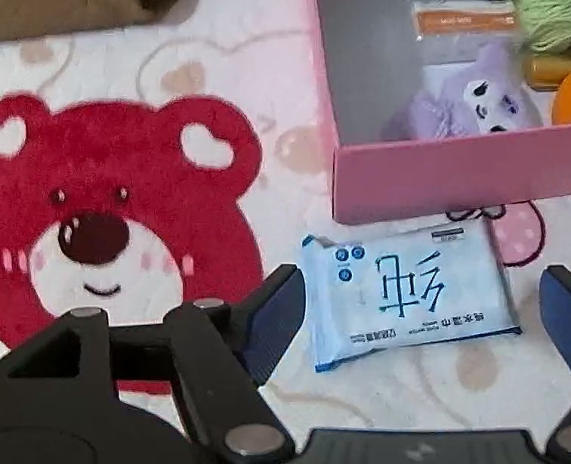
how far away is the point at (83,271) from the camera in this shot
Looks like 14.4 in.
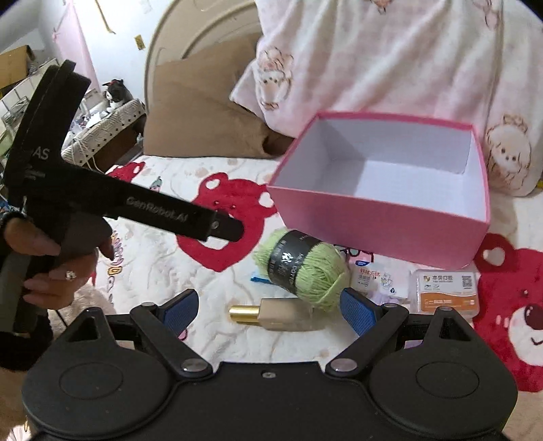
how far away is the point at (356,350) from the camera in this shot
Looks like 2.6 in.
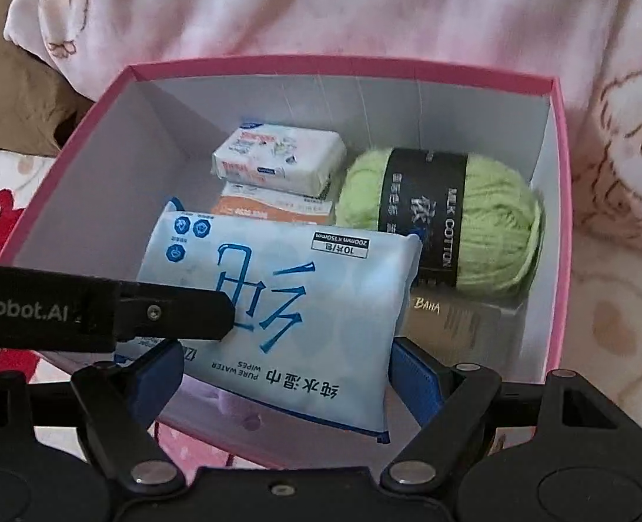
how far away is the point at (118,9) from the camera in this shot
Looks like 10.9 in.
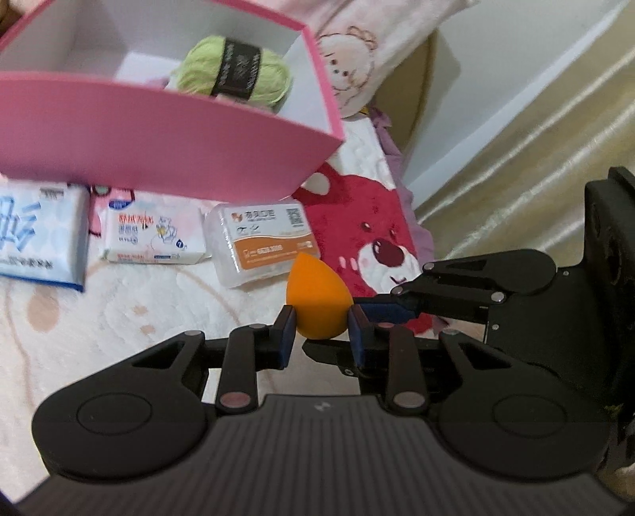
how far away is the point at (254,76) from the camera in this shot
Looks like 10.4 in.
